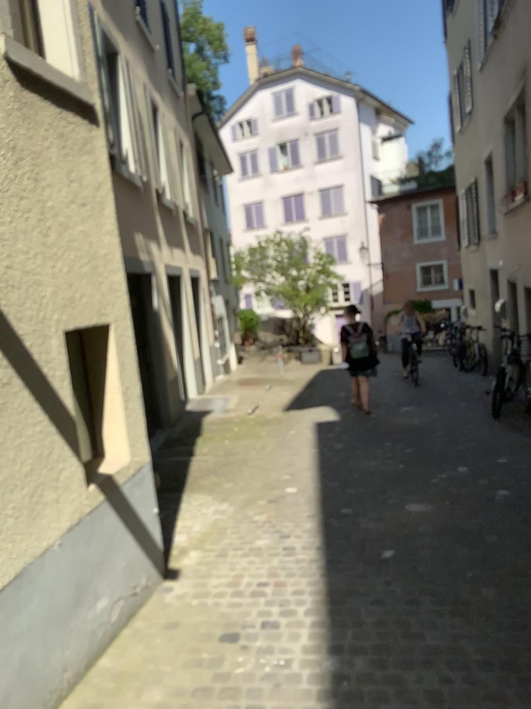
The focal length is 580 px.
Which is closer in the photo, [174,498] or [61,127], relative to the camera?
[61,127]

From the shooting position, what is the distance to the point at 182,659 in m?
2.52

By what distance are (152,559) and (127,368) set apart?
3.62 feet

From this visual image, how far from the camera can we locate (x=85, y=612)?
2.56 meters

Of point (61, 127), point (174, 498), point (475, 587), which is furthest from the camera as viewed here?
point (174, 498)

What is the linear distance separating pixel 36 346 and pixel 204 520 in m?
2.40

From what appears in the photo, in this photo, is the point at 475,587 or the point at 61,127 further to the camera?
the point at 475,587

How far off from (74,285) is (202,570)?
6.04 ft

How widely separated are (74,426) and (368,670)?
1614 millimetres

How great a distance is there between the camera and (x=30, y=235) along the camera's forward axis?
2371mm

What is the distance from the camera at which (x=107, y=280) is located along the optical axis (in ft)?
10.0

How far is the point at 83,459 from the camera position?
2684 millimetres

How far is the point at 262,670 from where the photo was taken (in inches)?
94.3

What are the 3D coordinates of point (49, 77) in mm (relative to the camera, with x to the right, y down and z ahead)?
(-974, -1233, 2596)

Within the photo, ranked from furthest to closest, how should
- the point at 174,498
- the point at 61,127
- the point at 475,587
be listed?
1. the point at 174,498
2. the point at 475,587
3. the point at 61,127

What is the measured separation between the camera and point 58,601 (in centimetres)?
236

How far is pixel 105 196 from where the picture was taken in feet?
10.1

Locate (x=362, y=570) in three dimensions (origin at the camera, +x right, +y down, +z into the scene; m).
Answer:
(0.53, 1.22, 3.23)

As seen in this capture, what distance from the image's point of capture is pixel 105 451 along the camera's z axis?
3.04 metres

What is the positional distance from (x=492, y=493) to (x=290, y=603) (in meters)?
2.15

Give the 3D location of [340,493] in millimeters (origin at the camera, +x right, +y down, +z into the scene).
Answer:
(593, 1131, 4656)

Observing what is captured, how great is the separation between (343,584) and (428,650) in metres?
0.71
